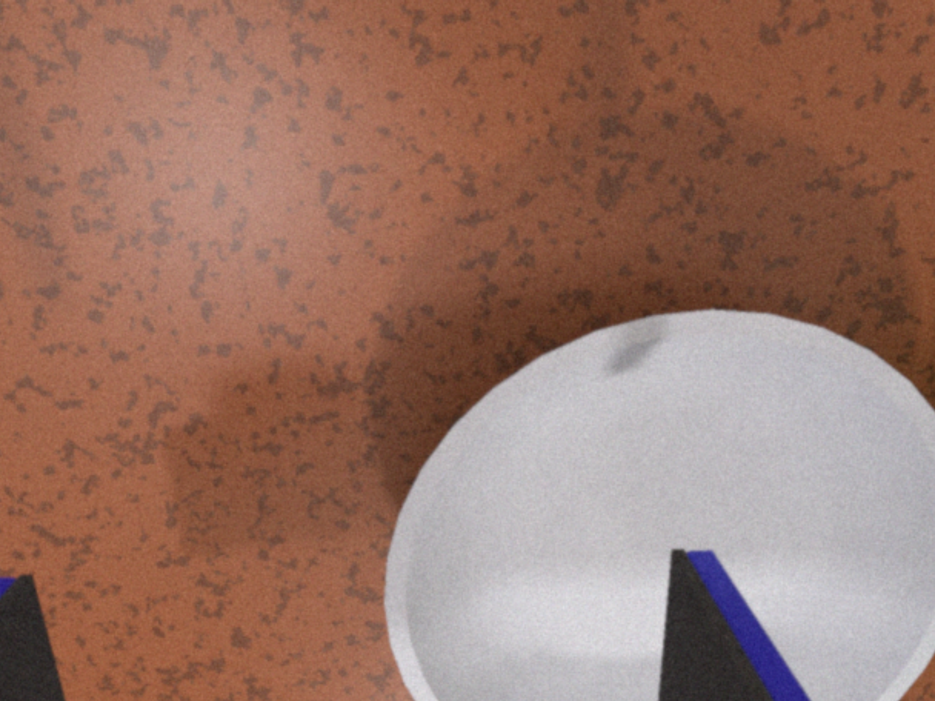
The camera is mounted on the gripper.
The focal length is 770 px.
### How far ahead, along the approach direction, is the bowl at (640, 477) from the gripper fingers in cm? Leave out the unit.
3.2

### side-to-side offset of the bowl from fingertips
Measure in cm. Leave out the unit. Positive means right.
4.1

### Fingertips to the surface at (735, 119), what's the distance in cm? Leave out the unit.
8.5

